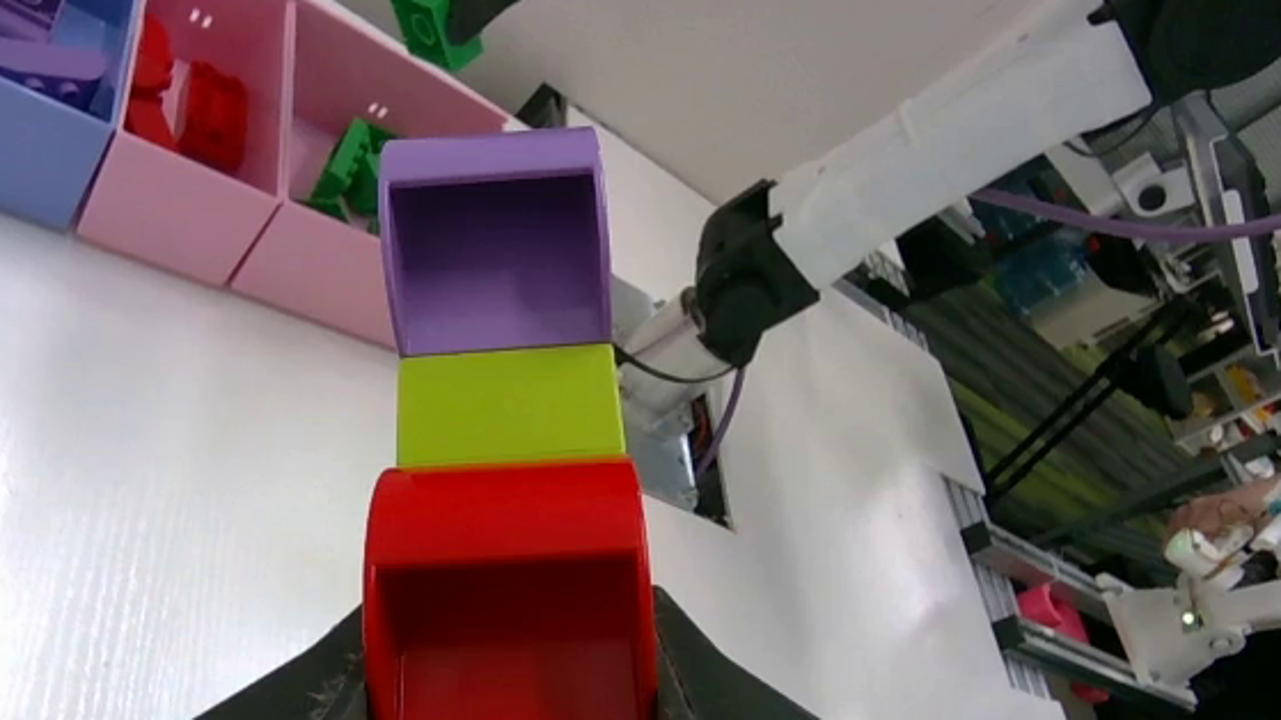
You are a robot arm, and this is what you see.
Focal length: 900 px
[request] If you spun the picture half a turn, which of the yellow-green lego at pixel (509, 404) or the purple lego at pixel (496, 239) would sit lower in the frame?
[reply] The purple lego
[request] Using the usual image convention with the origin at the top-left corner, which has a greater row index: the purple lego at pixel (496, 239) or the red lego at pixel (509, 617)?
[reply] The red lego
